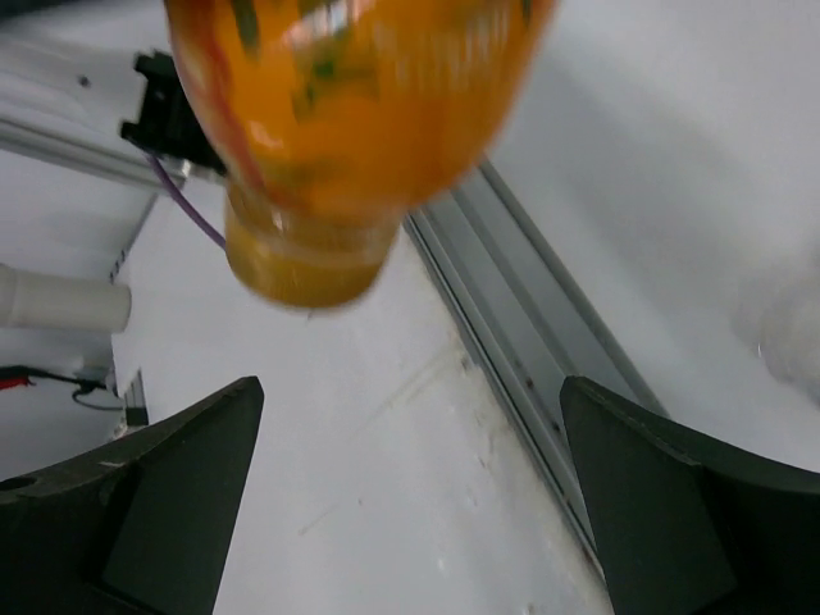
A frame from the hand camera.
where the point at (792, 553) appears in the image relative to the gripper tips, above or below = below
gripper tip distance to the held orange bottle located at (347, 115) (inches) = 4
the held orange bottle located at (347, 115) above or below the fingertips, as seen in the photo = above
